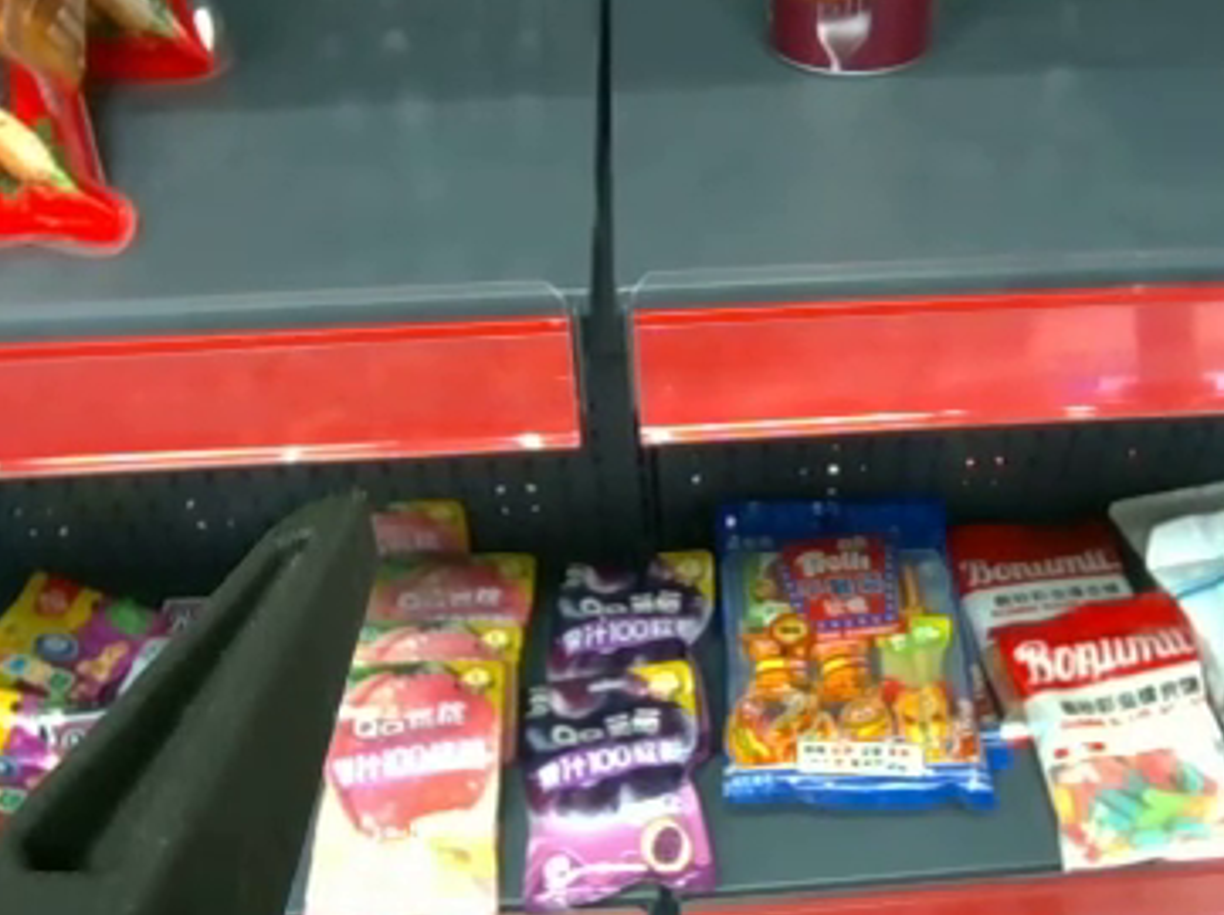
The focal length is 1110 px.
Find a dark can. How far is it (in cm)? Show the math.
Position in the image: (845, 18)
Edges: (771, 15), (930, 15)
Apparent span = 930 - 771 = 159 px
Real span ≈ 5.9 cm
Depth = focal length · real span / apparent span = 1110 · 5.9 / 159 = 41.2 cm
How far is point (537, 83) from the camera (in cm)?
41.1
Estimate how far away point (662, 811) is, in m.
0.616
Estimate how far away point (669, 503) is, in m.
0.749
